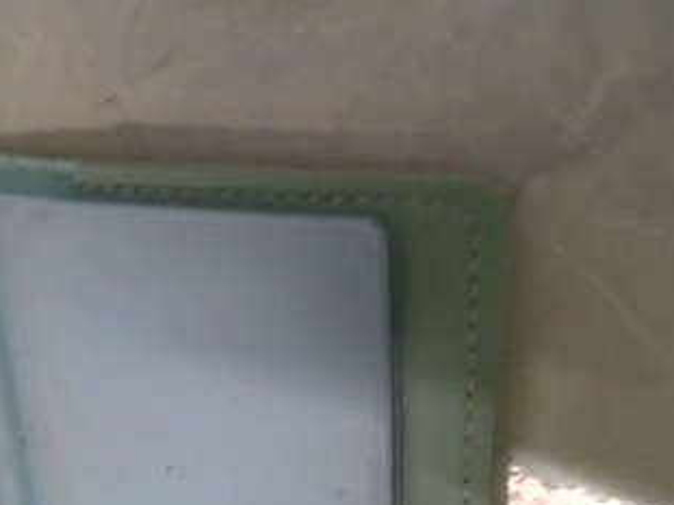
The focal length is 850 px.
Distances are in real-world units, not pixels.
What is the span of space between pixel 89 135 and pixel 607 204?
0.229 ft

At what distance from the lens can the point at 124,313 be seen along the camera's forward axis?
122mm

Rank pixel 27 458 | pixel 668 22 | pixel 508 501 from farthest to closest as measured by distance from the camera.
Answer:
pixel 27 458 > pixel 508 501 > pixel 668 22

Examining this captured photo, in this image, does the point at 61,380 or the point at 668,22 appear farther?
the point at 61,380

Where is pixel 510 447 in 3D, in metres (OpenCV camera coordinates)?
(0.022, 0.025, 0.110)

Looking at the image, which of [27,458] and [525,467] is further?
[27,458]

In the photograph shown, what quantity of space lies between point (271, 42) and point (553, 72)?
0.110 ft

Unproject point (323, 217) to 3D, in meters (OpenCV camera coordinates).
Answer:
(-0.002, -0.004, 0.108)

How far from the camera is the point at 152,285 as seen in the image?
0.390 ft

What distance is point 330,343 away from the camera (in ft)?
0.370

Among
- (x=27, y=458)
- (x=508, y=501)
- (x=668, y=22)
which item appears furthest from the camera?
(x=27, y=458)

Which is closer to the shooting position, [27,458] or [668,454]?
[668,454]

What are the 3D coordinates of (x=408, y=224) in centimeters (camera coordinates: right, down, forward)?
(0.8, -0.3, 10.5)

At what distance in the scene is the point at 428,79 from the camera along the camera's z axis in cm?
10.1

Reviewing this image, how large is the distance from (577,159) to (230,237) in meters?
0.044

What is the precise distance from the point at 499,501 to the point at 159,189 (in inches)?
2.44

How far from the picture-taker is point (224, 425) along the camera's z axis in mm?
121

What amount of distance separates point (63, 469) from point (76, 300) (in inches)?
1.20

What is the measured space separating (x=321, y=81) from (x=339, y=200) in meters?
0.015

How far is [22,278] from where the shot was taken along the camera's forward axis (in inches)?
4.99

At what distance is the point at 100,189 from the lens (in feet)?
0.396

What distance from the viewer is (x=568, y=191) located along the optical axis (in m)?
0.099

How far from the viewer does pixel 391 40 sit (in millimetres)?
101
